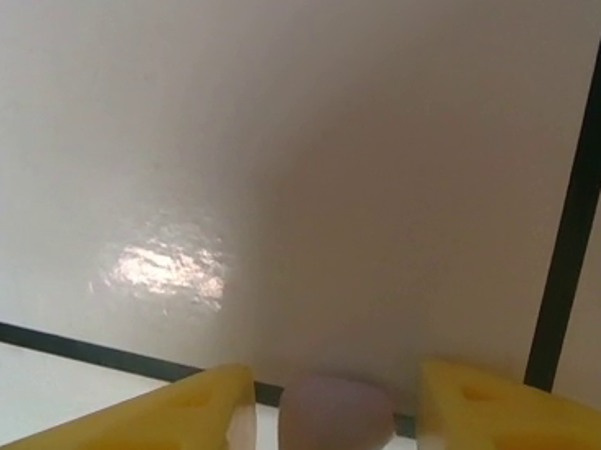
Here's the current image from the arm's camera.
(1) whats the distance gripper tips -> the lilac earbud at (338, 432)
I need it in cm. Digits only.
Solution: 0.5
